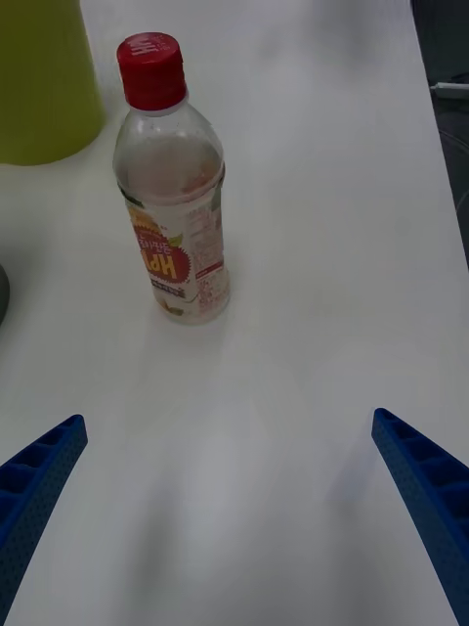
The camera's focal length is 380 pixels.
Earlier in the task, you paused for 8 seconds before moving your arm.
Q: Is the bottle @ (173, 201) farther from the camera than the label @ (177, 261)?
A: no
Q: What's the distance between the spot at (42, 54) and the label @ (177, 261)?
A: around 11.1 inches
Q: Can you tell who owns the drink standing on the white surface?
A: No, I can't tell from the photo who owns it.
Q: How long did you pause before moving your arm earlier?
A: I paused for 8 seconds.
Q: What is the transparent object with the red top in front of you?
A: A plastic bottle.
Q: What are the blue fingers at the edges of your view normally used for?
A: They are normally used for gripping and holding objects.
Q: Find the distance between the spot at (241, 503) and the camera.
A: around 10.7 inches
